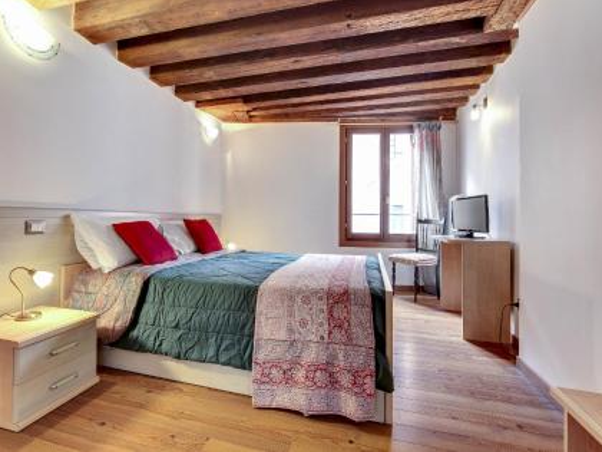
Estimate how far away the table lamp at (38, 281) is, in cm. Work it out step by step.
Opposite edges: (24, 266), (24, 320)
Real size ≈ 30.2 cm
Apparent size = 320 − 266 = 54 px
Focal length ≈ 340 px
Distance from the camera = focal length × real size / apparent size = 340 × 30.2 / 54 = 190.1 cm
